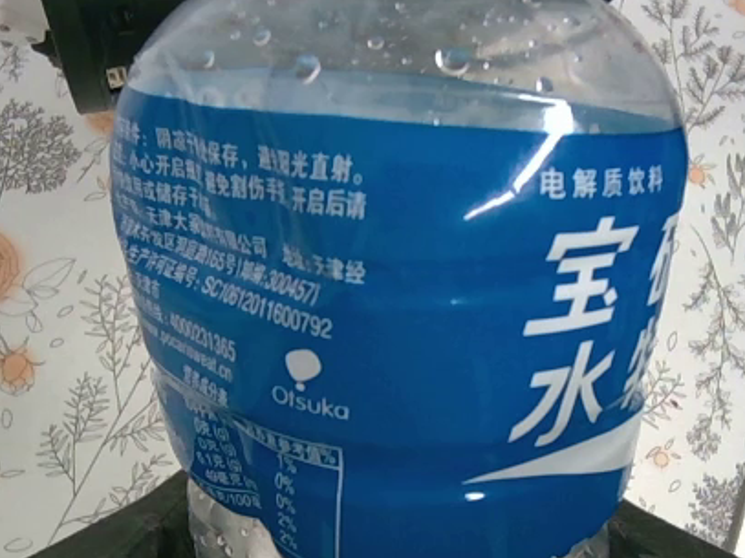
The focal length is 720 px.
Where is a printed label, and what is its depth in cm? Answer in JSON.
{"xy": [398, 315], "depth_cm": 6.1}
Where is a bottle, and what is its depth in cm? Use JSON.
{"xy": [401, 160], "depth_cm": 5.8}
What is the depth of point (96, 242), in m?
0.34
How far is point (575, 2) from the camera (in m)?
0.07
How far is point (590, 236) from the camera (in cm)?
6.3
